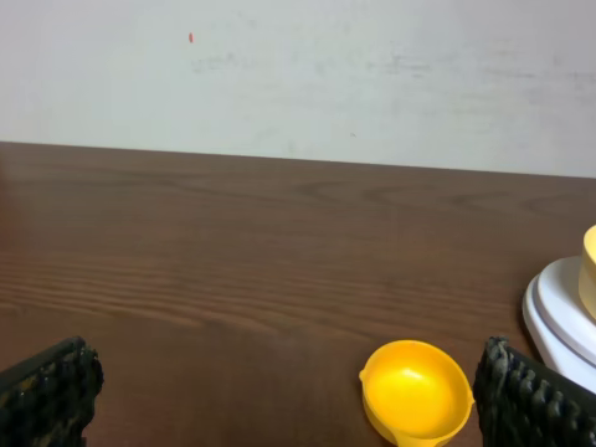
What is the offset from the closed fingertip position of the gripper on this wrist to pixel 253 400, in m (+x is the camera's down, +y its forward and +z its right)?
(0.082, 0.168, -0.027)

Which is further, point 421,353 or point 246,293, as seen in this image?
point 246,293

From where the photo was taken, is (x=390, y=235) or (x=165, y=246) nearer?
(x=165, y=246)

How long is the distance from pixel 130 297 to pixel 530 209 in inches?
18.28

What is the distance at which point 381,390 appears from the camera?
0.888 feet

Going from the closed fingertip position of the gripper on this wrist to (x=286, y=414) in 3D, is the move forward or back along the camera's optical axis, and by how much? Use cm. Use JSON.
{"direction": "forward", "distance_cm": 16.1}

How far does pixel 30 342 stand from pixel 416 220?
0.388 m

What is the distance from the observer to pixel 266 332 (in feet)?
1.030

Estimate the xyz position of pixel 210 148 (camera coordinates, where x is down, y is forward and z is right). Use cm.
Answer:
(-11.6, 62.2, -13.5)

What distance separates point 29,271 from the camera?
1.197 feet

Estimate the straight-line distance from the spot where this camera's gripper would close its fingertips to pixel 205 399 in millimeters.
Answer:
196

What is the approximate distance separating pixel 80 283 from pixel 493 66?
55.2cm

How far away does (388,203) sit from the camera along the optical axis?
499 millimetres

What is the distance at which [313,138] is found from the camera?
60.2 centimetres

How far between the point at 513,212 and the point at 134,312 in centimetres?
43.3

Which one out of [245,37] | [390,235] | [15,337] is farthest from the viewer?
[245,37]

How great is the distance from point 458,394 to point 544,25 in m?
0.480

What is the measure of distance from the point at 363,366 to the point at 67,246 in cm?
31.0

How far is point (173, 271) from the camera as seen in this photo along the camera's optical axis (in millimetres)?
374

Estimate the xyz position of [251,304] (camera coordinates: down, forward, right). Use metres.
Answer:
(0.068, 0.339, -0.039)

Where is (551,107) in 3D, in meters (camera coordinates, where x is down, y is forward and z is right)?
(-0.160, 0.554, 0.349)

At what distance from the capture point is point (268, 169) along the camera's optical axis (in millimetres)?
572

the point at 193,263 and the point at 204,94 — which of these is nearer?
the point at 193,263

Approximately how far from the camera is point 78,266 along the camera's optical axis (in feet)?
1.229

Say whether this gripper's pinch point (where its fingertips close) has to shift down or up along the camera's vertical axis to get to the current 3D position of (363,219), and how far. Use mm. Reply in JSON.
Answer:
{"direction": "up", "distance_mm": 39}

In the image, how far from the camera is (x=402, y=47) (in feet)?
1.740

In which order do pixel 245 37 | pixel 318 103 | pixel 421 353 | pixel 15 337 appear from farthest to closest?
1. pixel 318 103
2. pixel 245 37
3. pixel 15 337
4. pixel 421 353
